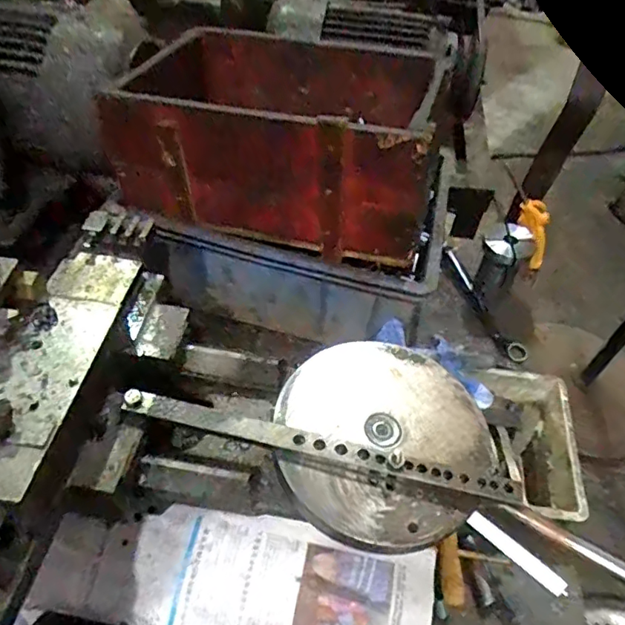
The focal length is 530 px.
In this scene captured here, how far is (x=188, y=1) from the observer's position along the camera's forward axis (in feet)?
4.091

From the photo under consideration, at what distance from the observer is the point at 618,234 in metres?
2.122

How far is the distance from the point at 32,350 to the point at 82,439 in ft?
0.281

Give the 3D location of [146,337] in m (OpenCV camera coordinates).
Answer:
(-0.162, 0.024, 0.523)

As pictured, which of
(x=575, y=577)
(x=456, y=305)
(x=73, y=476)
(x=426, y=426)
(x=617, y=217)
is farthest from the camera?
(x=617, y=217)

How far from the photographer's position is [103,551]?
1.611 ft

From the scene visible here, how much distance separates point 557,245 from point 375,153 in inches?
70.19

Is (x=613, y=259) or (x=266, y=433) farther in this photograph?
(x=613, y=259)

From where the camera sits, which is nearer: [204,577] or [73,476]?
[73,476]

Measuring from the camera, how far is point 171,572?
1.612 ft

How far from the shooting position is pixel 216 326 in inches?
28.66

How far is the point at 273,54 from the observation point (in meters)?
0.745

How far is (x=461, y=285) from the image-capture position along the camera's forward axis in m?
0.812

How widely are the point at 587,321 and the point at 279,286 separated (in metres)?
1.908

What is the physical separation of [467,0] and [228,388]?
0.993 meters

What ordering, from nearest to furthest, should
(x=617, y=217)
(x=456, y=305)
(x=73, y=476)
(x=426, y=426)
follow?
1. (x=73, y=476)
2. (x=426, y=426)
3. (x=456, y=305)
4. (x=617, y=217)

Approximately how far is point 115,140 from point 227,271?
191mm

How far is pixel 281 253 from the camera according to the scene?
2.034 feet

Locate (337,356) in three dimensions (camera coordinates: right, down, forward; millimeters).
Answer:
(24, 43, 519)

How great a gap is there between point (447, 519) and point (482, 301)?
43.2 centimetres

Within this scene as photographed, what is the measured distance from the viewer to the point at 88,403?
0.449m

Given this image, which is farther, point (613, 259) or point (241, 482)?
point (613, 259)

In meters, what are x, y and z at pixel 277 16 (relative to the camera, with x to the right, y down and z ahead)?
(-0.057, -0.481, 0.868)
